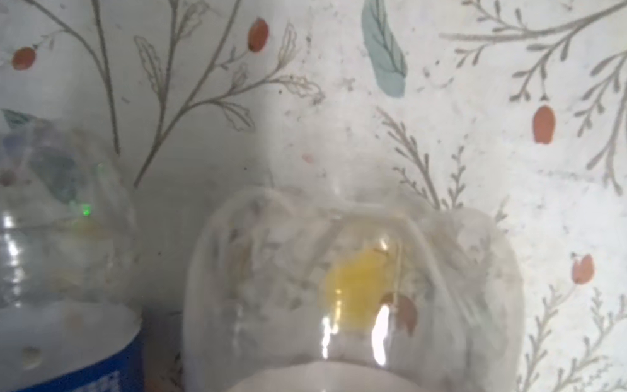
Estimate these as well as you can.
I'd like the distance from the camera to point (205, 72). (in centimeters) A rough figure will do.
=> 12cm from the camera.
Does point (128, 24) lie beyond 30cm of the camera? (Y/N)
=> N
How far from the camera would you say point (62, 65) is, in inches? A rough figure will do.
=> That's 5in.
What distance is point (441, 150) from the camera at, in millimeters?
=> It's roughly 110mm from the lens.
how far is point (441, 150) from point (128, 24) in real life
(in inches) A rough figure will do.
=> Looks like 4in.
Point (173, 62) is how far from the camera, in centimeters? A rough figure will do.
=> Close to 13cm.
